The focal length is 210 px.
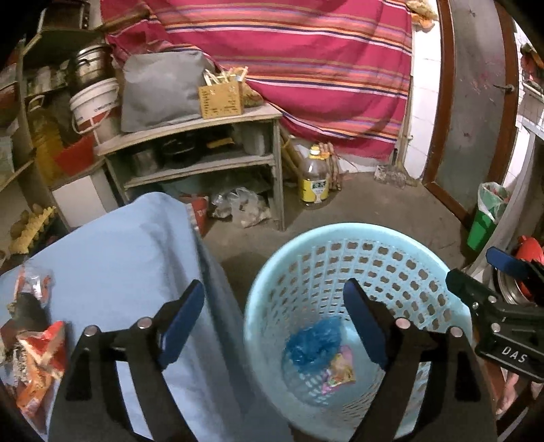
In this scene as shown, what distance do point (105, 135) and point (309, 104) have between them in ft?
3.582

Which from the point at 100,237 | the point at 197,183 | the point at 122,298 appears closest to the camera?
the point at 122,298

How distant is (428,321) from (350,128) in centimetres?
120.7

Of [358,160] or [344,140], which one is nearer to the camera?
[344,140]

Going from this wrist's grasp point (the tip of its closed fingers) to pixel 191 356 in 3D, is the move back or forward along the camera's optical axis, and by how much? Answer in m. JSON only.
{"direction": "forward", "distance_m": 0.030}

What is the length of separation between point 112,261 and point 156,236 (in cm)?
8.3

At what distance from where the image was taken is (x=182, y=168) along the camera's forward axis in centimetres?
81.4

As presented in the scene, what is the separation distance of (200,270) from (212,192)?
791 mm

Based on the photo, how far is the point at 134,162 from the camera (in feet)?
2.526

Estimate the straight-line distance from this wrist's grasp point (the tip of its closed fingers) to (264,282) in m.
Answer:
0.067

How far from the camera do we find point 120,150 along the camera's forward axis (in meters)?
0.708

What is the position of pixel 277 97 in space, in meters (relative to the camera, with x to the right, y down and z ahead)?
(0.026, -0.660, 0.952)

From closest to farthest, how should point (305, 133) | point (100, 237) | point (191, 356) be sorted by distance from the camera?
point (191, 356)
point (100, 237)
point (305, 133)

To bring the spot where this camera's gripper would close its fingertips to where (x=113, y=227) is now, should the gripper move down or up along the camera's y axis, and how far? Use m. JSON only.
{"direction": "up", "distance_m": 0.027}

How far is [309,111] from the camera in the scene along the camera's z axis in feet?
3.398

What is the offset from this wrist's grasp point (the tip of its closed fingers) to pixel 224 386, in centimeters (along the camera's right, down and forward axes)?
(-4.8, 12.9, 2.9)

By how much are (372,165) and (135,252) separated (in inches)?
60.69

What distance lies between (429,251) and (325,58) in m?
1.116

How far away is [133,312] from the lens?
184mm

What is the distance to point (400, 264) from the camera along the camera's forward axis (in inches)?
9.73

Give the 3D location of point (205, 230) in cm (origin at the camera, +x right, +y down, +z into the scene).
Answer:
(-33.3, 3.2, 101.5)

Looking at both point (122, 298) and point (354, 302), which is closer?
point (354, 302)

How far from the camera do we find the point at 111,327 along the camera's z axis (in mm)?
165

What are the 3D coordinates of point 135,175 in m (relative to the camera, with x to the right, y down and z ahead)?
(-0.642, -0.227, 0.813)

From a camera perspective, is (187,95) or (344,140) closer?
(187,95)

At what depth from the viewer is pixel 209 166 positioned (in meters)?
0.810

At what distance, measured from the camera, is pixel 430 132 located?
42.03 inches
